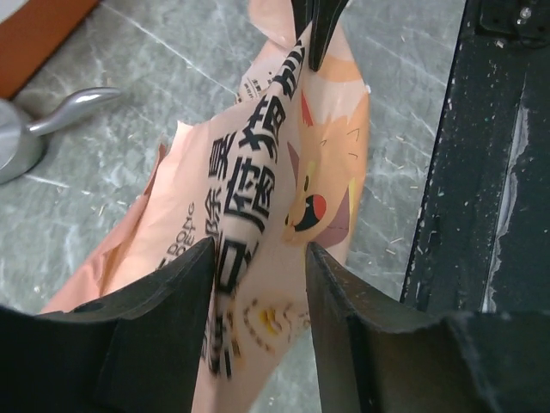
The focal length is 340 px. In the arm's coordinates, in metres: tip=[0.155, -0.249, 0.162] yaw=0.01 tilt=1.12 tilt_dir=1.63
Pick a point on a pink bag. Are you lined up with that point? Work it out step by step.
Pink bag: at (264, 178)
Going straight down, the gripper lands at: (260, 248)
Gap right in the picture ≈ 0.003 m
Gap up in the picture ≈ 0.028 m
Picture right, in the arm's axes = (cos(yaw), sin(yaw)) = (cos(0.01), sin(0.01)) = (1.000, 0.010)
Picture up, in the arm's axes = (-sin(yaw), cos(yaw)) = (-0.010, 1.000)
Move = gap right × picture right + gap up × picture up = 0.003 × (1.000, 0.010) + 0.028 × (-0.010, 1.000) = (0.003, 0.028) m
New position = tip + move = (0.155, -0.249) + (0.003, 0.028) = (0.158, -0.221) m
Length of the move = √(0.003² + 0.028²) = 0.028 m
Lined up (within 0.02 m)? 0.028 ≥ 0.02, so no
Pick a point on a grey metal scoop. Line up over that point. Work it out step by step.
Grey metal scoop: at (21, 145)
Going straight down, the gripper lands at: (260, 248)
Gap right in the picture ≈ -0.242 m
Gap up in the picture ≈ 0.107 m
Picture right, in the arm's axes = (cos(yaw), sin(yaw)) = (cos(0.01), sin(0.01)) = (1.000, 0.010)
Picture up, in the arm's axes = (-sin(yaw), cos(yaw)) = (-0.010, 1.000)
Move = gap right × picture right + gap up × picture up = -0.242 × (1.000, 0.010) + 0.107 × (-0.010, 1.000) = (-0.243, 0.105) m
New position = tip + move = (0.155, -0.249) + (-0.243, 0.105) = (-0.088, -0.144) m
Length of the move = √((-0.243)² + 0.105²) = 0.265 m
Lined up before moving (within 0.02 m)? 0.265 ≥ 0.02, so no
